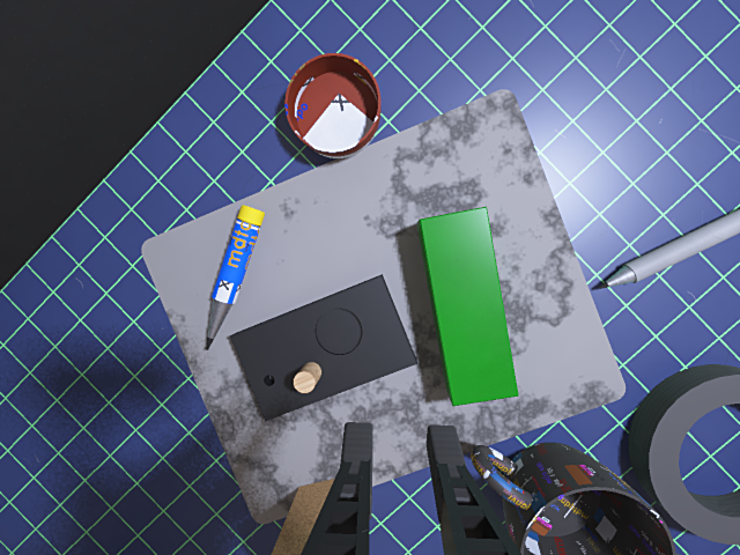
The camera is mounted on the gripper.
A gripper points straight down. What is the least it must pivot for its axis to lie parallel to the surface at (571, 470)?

3 degrees.

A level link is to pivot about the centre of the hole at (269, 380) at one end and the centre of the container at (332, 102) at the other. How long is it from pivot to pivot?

193mm.

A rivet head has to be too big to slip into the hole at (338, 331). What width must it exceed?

33mm.

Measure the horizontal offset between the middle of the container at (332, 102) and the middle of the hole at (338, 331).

151mm.

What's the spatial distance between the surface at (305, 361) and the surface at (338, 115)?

173mm.

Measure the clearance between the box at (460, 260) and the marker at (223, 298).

107mm.

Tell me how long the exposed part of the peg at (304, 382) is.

23mm.

